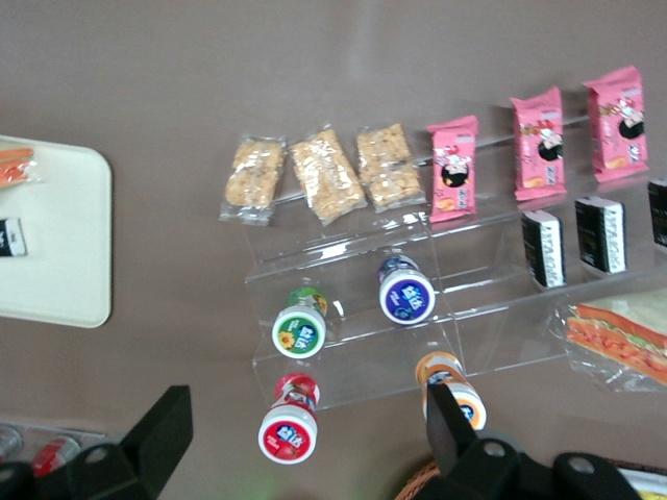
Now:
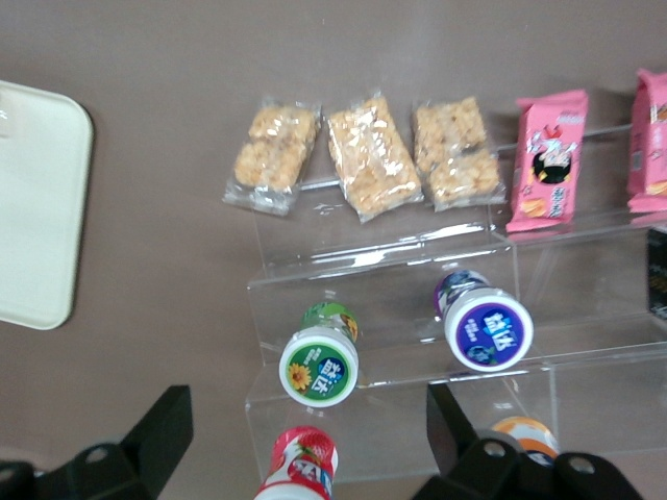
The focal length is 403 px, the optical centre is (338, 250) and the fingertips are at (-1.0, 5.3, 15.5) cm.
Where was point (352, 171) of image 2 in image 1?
[313, 187]
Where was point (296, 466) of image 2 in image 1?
[290, 395]
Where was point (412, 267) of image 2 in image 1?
[362, 255]
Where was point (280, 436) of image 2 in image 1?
[279, 381]
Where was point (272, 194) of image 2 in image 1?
[255, 211]
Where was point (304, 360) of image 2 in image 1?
[288, 328]
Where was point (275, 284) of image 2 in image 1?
[265, 277]
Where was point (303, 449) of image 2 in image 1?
[294, 386]
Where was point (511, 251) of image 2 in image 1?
[429, 239]
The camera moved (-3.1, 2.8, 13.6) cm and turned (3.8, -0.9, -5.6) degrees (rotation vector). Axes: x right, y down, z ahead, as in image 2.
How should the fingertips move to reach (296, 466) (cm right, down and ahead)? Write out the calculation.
Same point in image 1: (290, 395)
Lens distortion: small
With the camera's turn undone = (290, 395) rotated by (-3.8, 0.9, 5.6) degrees = (280, 420)
Shift in y = 420 - 466 = -46 px
Pixels from centre = 420 - 250 = 170 px
Depth = (focal length * move down - pixels from centre * move ahead) / shift = (403 * 2.8 - 170 * 13.6) / (-46) = (1128.4 - 2312) / (-46) = -1183.6 / (-46) = 25.7 cm
Right of the camera = (x - centre x) * depth / focal length = (296 - 338) * 25.7 / 403 = -2.7 cm
Down from the camera = (y - centre y) * depth / focal length = (466 - 250) * 25.7 / 403 = 13.8 cm
Offset = (right, down, depth) - fingertips = (-2.7, 13.8, 25.7) - (-1.0, 5.3, 15.5) = (-1.7, 8.5, 10.2) cm
Would the fingertips close on that exact spot? no
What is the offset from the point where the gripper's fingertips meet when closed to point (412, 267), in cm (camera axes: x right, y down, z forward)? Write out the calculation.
Same point in image 1: (362, 255)
Lens distortion: small
With the camera's turn undone = (362, 255) rotated by (-3.8, 0.9, 5.6) degrees = (367, 284)
Shift in x = 367 - 412 = -45 px
Pixels from centre = 367 - 338 = 29 px
Depth = (focal length * move right - pixels from centre * move ahead) / shift = (403 * (-3.1) - 29 * 13.6) / (-45) = (-1249.3 - 394.4) / (-45) = -1643.7 / (-45) = 36.5 cm
Right of the camera = (x - centre x) * depth / focal length = (412 - 338) * 36.5 / 403 = 6.7 cm
Down from the camera = (y - centre y) * depth / focal length = (267 - 250) * 36.5 / 403 = 1.5 cm
Offset = (right, down, depth) - fingertips = (6.7, 1.5, 36.5) - (-1.0, 5.3, 15.5) = (7.7, -3.8, 21.0) cm
Would the fingertips close on that exact spot? no
